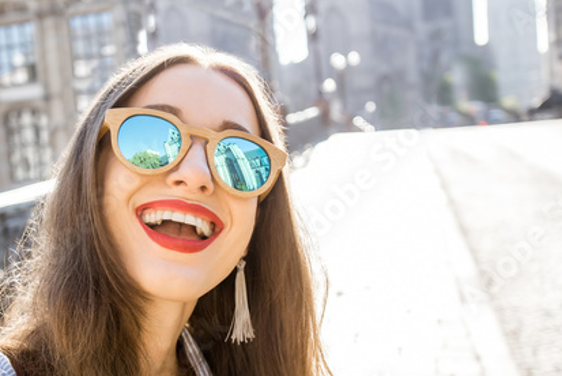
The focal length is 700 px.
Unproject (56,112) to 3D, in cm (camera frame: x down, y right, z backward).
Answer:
(-353, -1059, -3213)

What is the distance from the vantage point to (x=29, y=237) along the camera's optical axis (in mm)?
2039

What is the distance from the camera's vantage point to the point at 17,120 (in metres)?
33.2

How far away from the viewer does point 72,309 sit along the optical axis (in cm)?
137

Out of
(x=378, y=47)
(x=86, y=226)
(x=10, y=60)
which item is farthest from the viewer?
(x=378, y=47)

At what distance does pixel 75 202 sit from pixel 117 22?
31302mm

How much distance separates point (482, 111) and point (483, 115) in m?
1.07

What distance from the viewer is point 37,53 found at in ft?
107

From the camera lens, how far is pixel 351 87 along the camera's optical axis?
70.3 metres

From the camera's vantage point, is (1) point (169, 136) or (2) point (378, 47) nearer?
(1) point (169, 136)

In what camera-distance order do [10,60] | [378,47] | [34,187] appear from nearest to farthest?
[34,187], [10,60], [378,47]

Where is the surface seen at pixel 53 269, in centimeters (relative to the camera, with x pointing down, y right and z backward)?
(17, -49, -145)

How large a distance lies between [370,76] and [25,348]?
69894 millimetres

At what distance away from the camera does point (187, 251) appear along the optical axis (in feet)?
4.72

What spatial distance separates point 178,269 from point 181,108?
1.19 ft

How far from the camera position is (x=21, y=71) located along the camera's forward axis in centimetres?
3306

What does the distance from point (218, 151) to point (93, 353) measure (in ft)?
1.65

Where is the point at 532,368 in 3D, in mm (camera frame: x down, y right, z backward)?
(1235, 1693, -4924)

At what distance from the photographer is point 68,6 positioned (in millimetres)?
31805

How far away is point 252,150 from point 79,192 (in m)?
0.40

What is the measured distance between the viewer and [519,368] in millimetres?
4927

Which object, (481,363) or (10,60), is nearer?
(481,363)
